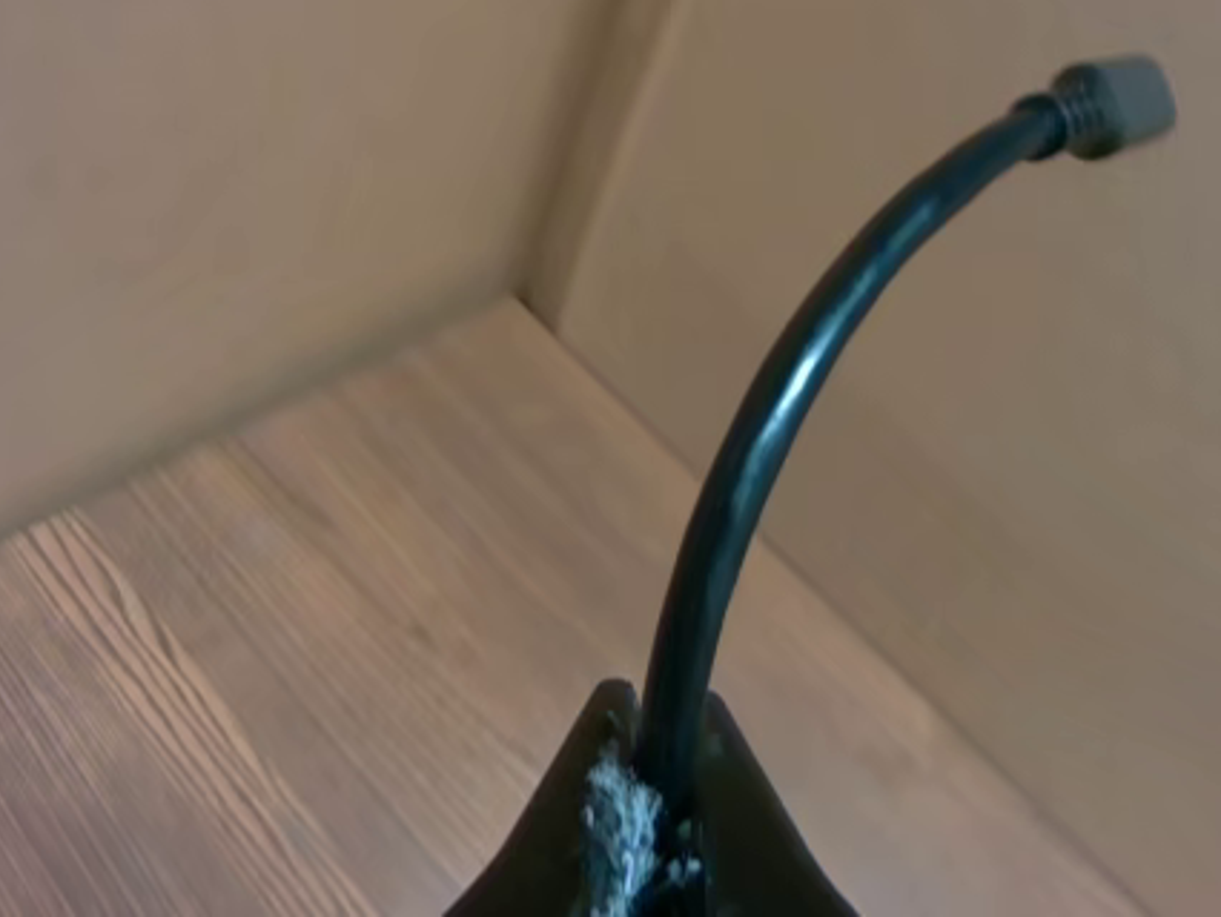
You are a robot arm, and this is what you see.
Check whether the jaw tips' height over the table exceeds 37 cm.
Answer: Yes.
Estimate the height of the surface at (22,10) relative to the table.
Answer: 33.4 cm.
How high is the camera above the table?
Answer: 59.9 cm.
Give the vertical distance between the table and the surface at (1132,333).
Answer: 33.6 cm.
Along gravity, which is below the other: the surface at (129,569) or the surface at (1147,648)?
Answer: The surface at (129,569).
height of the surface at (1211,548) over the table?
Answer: 26.5 cm.
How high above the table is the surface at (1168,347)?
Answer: 34.2 cm.
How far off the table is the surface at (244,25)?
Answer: 30.8 cm.
